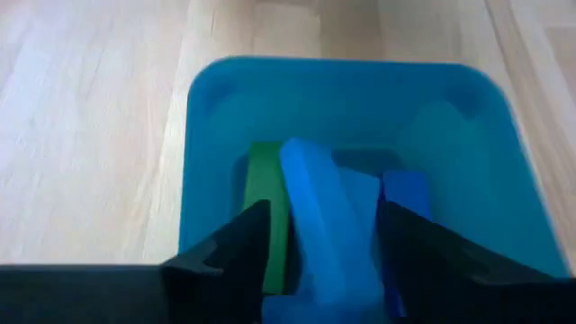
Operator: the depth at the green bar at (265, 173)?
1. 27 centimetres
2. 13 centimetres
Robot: 2.
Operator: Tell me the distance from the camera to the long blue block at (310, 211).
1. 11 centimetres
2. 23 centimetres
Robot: 1.
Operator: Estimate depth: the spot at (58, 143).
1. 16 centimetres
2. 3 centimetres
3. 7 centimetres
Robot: 1.
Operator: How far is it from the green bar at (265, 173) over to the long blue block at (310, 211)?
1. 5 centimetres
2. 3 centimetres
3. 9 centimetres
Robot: 2.
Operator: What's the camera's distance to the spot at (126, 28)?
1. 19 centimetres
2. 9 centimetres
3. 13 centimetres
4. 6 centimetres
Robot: 1.
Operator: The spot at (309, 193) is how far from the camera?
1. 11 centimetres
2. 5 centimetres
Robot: 1.
